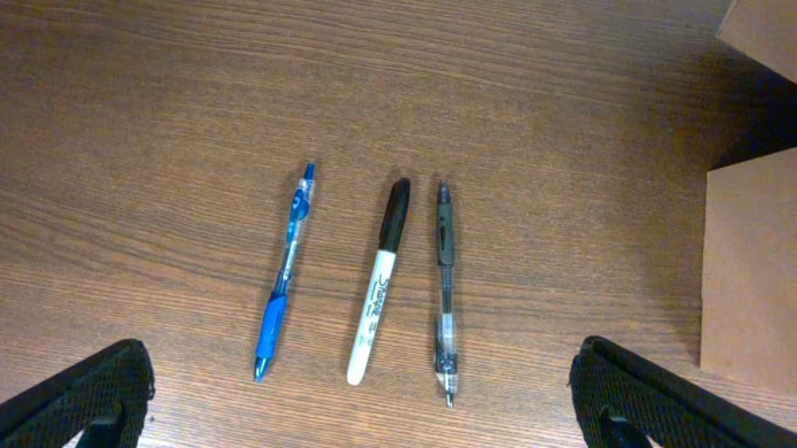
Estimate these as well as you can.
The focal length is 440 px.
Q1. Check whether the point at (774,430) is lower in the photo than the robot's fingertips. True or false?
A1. True

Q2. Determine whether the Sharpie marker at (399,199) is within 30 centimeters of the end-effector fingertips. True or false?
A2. True

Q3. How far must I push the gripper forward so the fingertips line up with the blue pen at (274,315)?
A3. 14.7 centimeters

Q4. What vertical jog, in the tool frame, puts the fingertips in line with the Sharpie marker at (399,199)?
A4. 5.0 centimeters down

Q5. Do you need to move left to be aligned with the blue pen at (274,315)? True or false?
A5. True

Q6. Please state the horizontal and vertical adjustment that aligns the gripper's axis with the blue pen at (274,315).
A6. 5.9 centimeters left, 11.1 centimeters down

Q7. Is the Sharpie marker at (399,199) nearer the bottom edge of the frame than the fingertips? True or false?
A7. False

